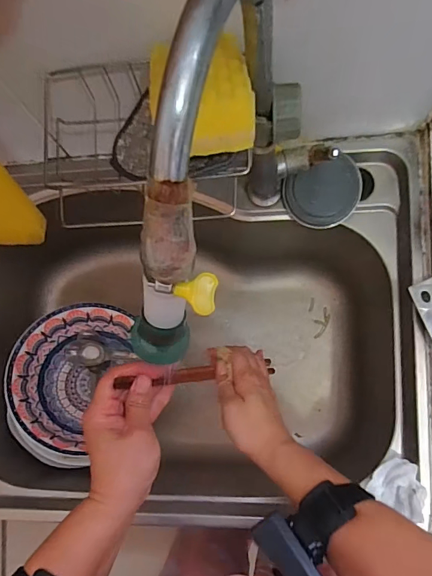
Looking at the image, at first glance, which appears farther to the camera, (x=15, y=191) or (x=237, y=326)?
(x=237, y=326)

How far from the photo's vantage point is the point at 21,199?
0.292 metres

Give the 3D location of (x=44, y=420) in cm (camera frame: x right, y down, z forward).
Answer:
(-22.9, 17.8, 53.5)

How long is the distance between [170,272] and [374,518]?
24.6 centimetres

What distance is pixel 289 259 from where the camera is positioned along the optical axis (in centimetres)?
65.7

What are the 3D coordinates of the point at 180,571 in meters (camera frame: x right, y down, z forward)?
(-0.056, 0.440, 0.585)

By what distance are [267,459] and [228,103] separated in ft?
0.937

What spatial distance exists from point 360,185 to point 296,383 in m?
0.295

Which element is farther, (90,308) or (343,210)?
(90,308)

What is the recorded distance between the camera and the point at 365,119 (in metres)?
0.482

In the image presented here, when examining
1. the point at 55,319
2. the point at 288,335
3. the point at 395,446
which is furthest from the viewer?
the point at 288,335

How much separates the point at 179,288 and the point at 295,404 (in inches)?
17.24

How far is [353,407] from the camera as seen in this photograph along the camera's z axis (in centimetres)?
58.5

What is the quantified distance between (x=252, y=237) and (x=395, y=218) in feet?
0.733

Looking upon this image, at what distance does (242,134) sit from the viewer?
0.998 feet

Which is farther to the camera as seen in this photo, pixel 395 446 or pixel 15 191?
pixel 395 446

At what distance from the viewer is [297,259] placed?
654mm

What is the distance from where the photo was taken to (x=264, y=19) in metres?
0.271

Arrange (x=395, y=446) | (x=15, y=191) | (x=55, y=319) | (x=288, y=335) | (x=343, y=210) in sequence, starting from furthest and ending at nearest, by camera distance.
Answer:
(x=288, y=335) → (x=55, y=319) → (x=343, y=210) → (x=395, y=446) → (x=15, y=191)

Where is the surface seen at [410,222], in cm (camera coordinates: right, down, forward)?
(21.2, -6.7, 47.5)

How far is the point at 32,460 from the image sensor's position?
53.7cm

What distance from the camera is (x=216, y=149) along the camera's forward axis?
0.302m

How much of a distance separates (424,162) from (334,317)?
236 mm
